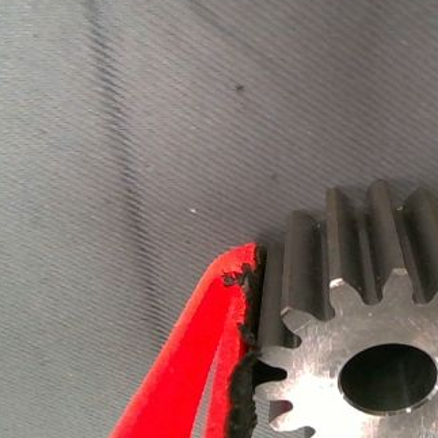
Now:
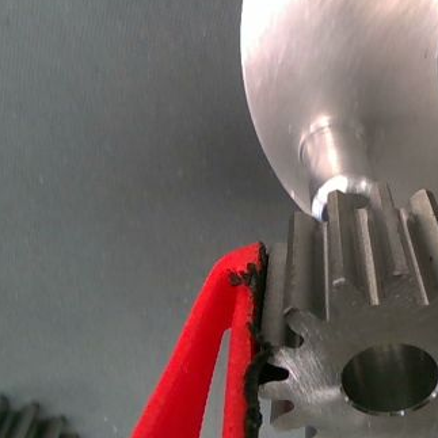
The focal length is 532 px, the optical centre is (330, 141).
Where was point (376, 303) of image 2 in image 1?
moved
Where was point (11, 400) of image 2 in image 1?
out of view
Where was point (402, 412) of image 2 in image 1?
moved
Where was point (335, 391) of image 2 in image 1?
moved
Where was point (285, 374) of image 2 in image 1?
on the gripper
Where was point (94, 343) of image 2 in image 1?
out of view
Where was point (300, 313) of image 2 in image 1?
moved
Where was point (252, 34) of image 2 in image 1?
out of view
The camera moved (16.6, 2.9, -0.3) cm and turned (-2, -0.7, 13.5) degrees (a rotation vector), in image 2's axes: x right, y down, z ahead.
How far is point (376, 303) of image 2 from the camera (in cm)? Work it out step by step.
Same point in image 1: it moved, so can't triangulate
Depth: about 7.3 cm
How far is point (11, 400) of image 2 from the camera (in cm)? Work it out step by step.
Same point in image 1: out of view, so can't triangulate
Depth: about 17.1 cm
